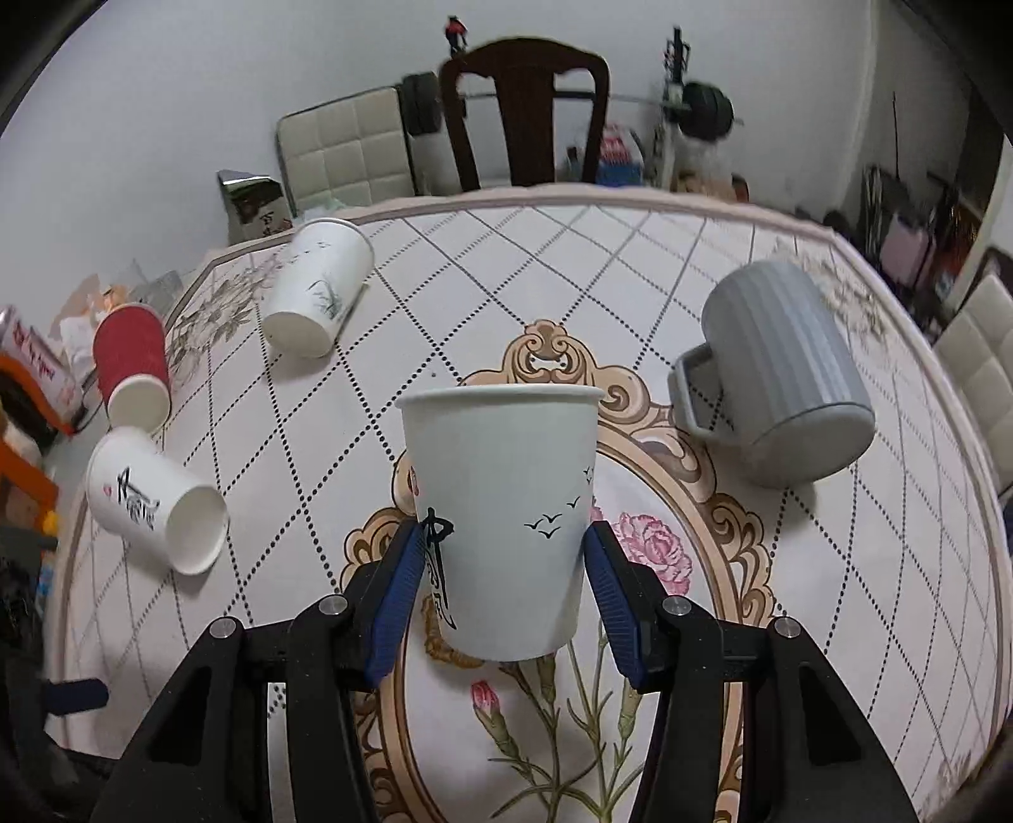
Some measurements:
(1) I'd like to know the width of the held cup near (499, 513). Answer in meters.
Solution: It's about 0.050 m across.
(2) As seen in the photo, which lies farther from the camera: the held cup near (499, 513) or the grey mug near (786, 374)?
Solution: The grey mug, it's more distant.
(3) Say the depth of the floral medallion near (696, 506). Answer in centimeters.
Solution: Maybe 17.7 cm.
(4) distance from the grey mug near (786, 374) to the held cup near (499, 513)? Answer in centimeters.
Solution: ~14.0 cm
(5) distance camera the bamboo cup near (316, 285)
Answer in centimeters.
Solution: Close to 22.1 cm.
